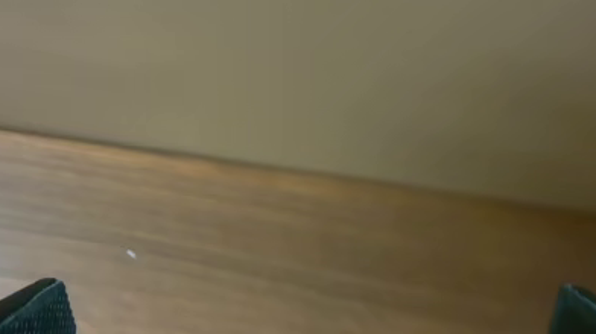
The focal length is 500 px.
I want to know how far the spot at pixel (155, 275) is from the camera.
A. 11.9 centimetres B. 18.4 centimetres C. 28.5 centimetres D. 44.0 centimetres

D

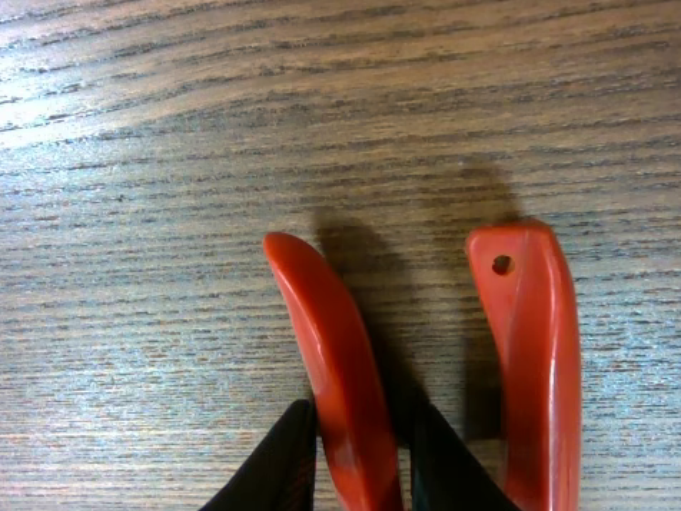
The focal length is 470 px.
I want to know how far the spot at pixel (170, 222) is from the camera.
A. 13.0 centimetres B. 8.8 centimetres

B

